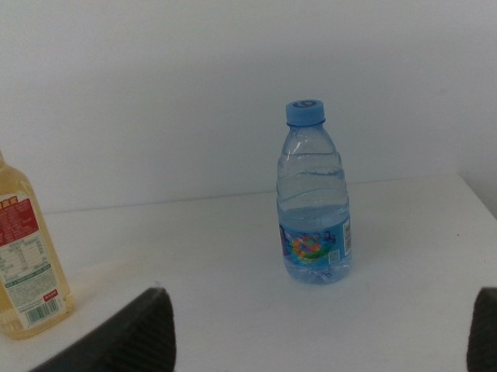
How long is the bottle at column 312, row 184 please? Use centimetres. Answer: I'd guess 16.3 cm.
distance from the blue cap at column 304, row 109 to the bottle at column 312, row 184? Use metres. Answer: ~0.063 m
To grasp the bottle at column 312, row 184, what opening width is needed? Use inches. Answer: I'd estimate 2.4 in.
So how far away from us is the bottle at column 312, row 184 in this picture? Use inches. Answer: 16.1 in or so.
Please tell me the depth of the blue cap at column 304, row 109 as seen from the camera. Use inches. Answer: Approximately 15.4 in.
